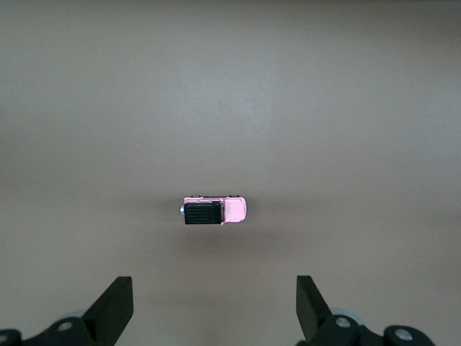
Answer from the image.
Q: In this image, how far are the gripper's fingertips from the pink jeep toy at (214, 211) (m)? Digits only.
A: 0.378
